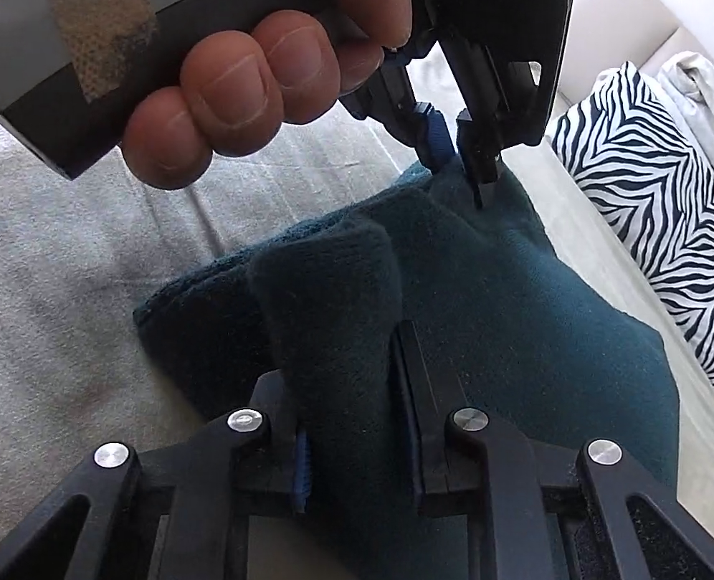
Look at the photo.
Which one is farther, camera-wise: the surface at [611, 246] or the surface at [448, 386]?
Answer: The surface at [611, 246]
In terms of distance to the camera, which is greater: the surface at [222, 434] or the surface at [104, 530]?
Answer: The surface at [222, 434]
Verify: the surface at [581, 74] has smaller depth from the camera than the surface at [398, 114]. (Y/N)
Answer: N
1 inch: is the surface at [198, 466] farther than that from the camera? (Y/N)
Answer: Y
